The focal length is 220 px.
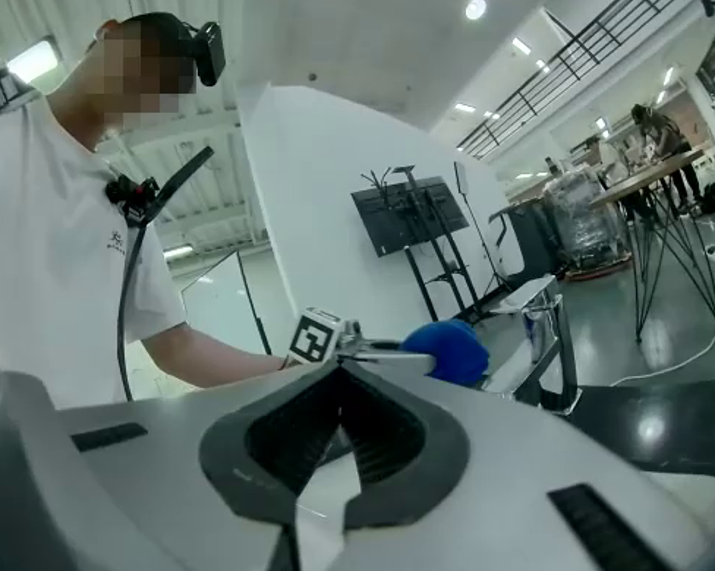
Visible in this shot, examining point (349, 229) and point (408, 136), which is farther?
point (408, 136)

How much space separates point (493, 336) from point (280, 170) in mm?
2029

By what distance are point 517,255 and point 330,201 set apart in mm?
2344

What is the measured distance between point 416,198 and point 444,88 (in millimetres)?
5562

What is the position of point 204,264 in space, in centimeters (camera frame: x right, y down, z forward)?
(-298.6, -35.1, 376.7)

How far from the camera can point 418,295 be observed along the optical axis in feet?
7.508

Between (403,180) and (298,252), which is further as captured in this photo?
(403,180)

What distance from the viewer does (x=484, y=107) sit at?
5313 mm

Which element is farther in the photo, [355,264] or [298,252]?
[355,264]

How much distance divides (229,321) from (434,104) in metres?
7.374

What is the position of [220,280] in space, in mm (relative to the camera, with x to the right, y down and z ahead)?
(-1171, -20, 1711)

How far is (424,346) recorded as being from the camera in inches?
11.20

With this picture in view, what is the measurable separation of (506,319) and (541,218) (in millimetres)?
1418

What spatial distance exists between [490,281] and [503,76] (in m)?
6.476

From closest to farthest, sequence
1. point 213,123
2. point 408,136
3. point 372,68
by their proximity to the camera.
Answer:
point 213,123 < point 408,136 < point 372,68

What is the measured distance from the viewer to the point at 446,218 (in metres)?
2.158

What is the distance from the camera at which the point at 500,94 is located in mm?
4691

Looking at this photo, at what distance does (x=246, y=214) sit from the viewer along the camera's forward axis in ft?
9.464

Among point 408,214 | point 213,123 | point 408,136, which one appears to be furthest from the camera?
point 408,136

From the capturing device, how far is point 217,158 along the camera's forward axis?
1.836 meters

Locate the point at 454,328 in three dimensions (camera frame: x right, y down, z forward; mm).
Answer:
(125, 57, 278)

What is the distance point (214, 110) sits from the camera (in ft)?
4.245

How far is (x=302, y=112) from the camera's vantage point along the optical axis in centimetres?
210.2
